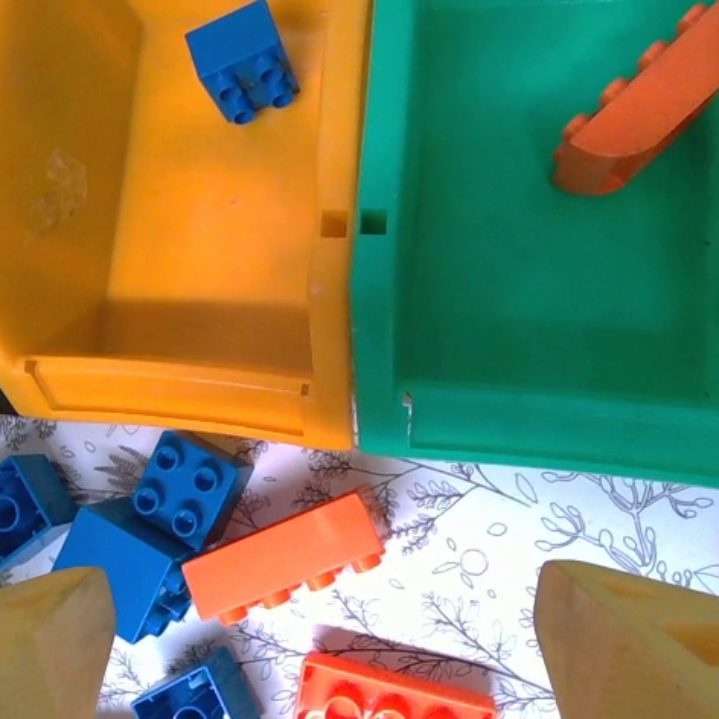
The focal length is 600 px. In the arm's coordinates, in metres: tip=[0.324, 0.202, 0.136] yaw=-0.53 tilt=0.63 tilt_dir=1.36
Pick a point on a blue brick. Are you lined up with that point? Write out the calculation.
Blue brick: at (239, 57)
Going straight down, the gripper lands at: (391, 520)
Offset right in the image ≈ -0.044 m
Offset up in the image ≈ 0.157 m
Image right, in the arm's axes = (cos(yaw), sin(yaw)) = (cos(-0.53), sin(-0.53)) = (0.863, -0.506)
Image up, in the arm's axes = (-sin(yaw), cos(yaw)) = (0.506, 0.863)
Move = offset right × image right + offset up × image up = -0.044 × (0.863, -0.506) + 0.157 × (0.506, 0.863) = (0.041, 0.158) m
Goal = tip + move = (0.324, 0.202) + (0.041, 0.158) = (0.365, 0.360) m
Length of the move = √(0.041² + 0.158²) = 0.163 m
Lined up (within 0.02 m)? 0.163 ≥ 0.02, so no
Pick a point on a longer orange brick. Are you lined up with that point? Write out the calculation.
Longer orange brick: at (314, 544)
Going straight down, the gripper lands at: (391, 520)
Offset right in the image ≈ -0.022 m
Offset up in the image ≈ -0.006 m
Image right, in the arm's axes = (cos(yaw), sin(yaw)) = (cos(-0.53), sin(-0.53)) = (0.863, -0.506)
Image up, in the arm's axes = (-sin(yaw), cos(yaw)) = (0.506, 0.863)
Move = offset right × image right + offset up × image up = -0.022 × (0.863, -0.506) + (-0.006) × (0.506, 0.863) = (-0.022, 0.006) m
Goal = tip + move = (0.324, 0.202) + (-0.022, 0.006) = (0.302, 0.208) m
Length of the move = √((-0.022)² + 0.006²) = 0.023 m
Lined up (within 0.02 m)? 0.023 ≥ 0.02, so no
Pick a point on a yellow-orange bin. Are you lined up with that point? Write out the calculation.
Yellow-orange bin: at (137, 255)
Going straight down, the gripper lands at: (391, 520)
Offset right in the image ≈ -0.098 m
Offset up in the image ≈ 0.102 m
Image right, in the arm's axes = (cos(yaw), sin(yaw)) = (cos(-0.53), sin(-0.53)) = (0.863, -0.506)
Image up, in the arm's axes = (-sin(yaw), cos(yaw)) = (0.506, 0.863)
Move = offset right × image right + offset up × image up = -0.098 × (0.863, -0.506) + 0.102 × (0.506, 0.863) = (-0.033, 0.138) m
Goal = tip + move = (0.324, 0.202) + (-0.033, 0.138) = (0.291, 0.340) m
Length of the move = √((-0.033)² + 0.138²) = 0.142 m
Lined up (within 0.02 m)? 0.142 ≥ 0.02, so no
